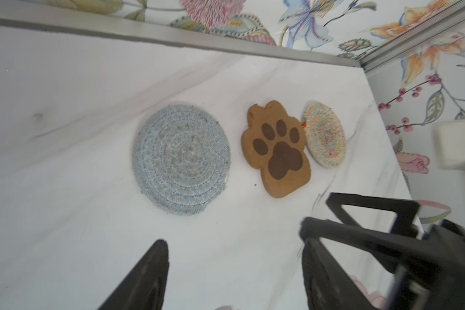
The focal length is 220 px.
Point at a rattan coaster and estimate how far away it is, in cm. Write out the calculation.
Position in the image: (182, 150)
Endpoints: (144, 123), (219, 193)
Span in pixels = √((219 − 144)² + (193 − 123)²) = 103 px
Actual span ≈ 10.4 cm
Depth = focal length × actual span / span in pixels = 220 × 10.4 / 103 = 22.2 cm
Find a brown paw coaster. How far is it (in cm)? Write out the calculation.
Position in the image: (273, 138)
Endpoints: (252, 106), (300, 186)
Span in pixels = √((300 − 252)² + (186 − 106)²) = 93 px
Actual span ≈ 12.2 cm
Depth = focal length × actual span / span in pixels = 220 × 12.2 / 93 = 28.9 cm
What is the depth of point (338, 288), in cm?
6.6
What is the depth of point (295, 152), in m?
0.321
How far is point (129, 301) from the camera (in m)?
0.063
